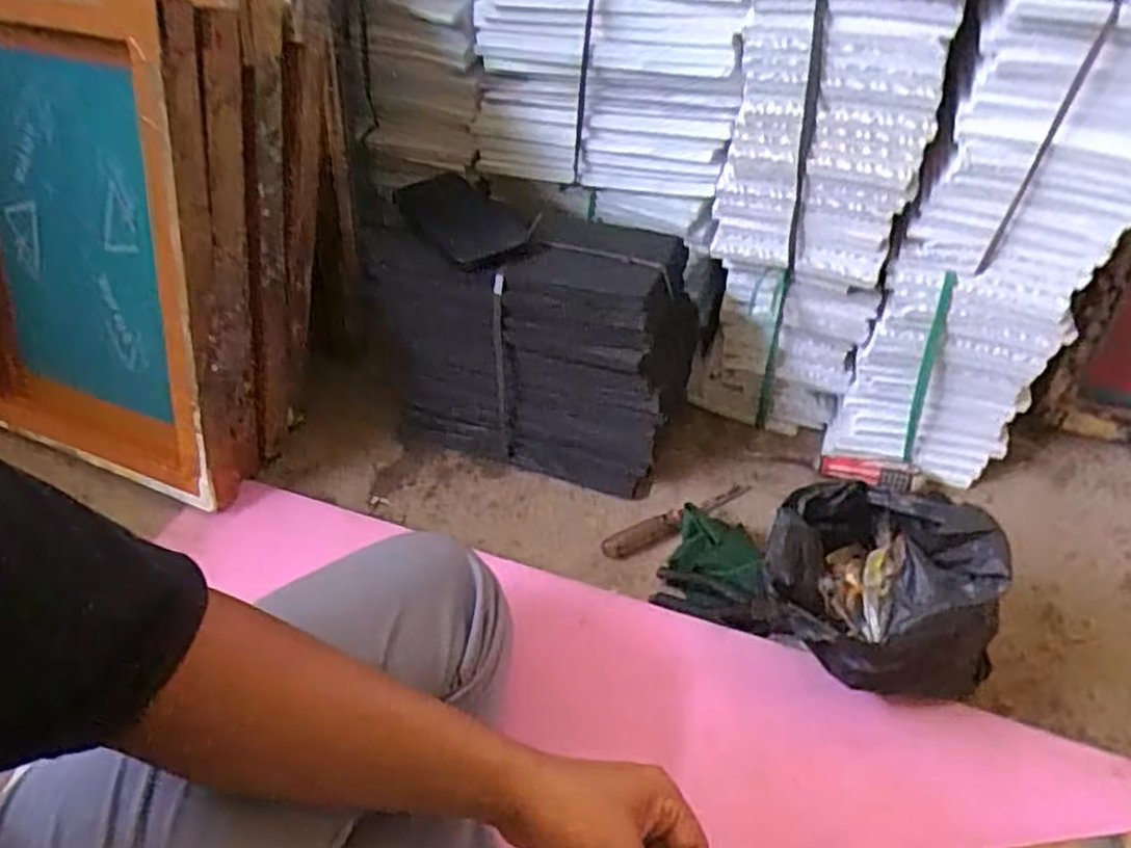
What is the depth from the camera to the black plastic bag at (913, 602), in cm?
65.5
